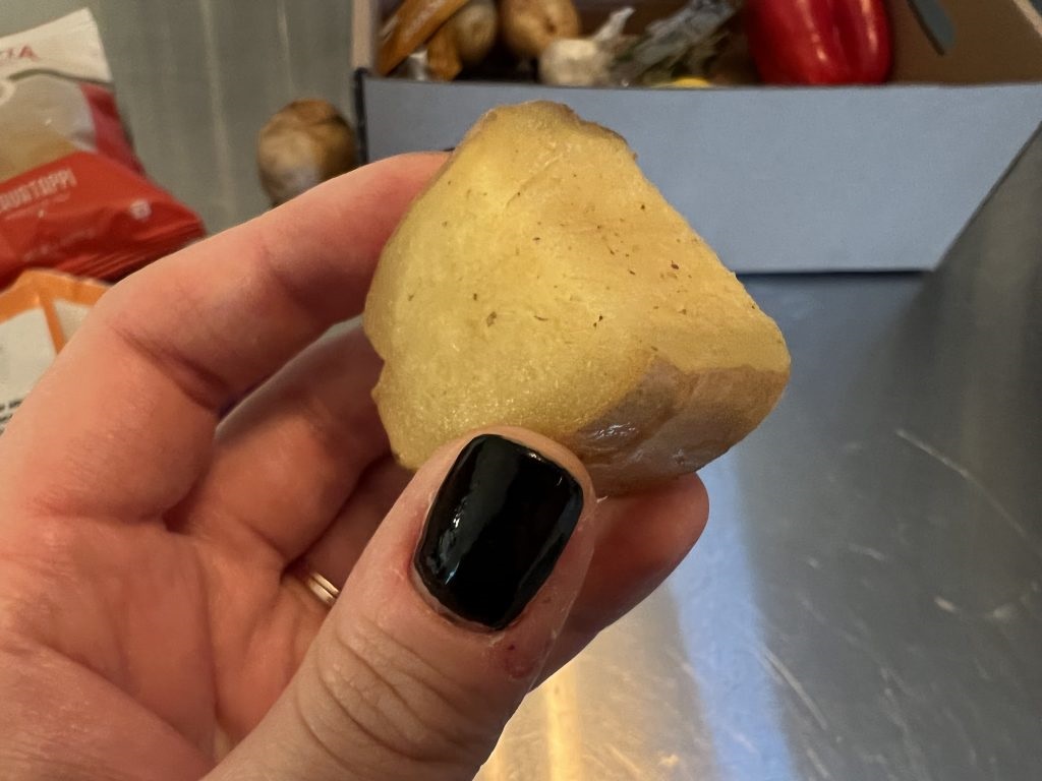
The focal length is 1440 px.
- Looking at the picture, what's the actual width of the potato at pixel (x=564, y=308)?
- 4.2 cm
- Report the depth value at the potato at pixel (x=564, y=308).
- 14.1 cm
